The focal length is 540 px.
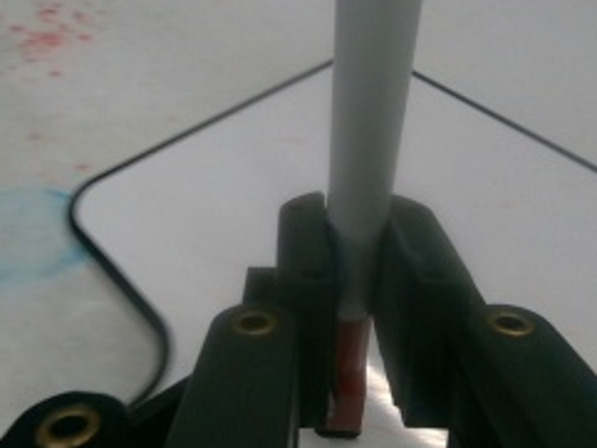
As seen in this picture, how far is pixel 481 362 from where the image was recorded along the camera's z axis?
0.214ft

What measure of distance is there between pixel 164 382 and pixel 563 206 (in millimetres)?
145

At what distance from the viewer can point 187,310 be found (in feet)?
0.510

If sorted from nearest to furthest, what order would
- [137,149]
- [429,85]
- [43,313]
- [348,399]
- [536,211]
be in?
[348,399] < [43,313] < [536,211] < [137,149] < [429,85]

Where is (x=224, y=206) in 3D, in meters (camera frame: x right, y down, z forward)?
(-0.025, -0.006, 0.184)

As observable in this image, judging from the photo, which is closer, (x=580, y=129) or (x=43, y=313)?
(x=43, y=313)

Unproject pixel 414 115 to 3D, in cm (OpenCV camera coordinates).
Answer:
(4.8, -4.5, 22.3)

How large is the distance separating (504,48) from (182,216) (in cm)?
18.8

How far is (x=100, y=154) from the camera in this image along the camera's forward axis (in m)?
0.206

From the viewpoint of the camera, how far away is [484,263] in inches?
6.69

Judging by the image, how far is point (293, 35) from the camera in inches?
10.66

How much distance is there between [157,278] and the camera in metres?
0.163

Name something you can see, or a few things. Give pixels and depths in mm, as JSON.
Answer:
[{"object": "small whiteboard", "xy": [548, 263], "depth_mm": 171}, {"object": "red marker", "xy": [377, 87], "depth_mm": 74}]

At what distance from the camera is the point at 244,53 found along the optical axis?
25.9 cm

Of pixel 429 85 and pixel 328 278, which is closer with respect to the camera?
pixel 328 278

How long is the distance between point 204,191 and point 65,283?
0.054m

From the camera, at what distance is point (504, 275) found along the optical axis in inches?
6.56
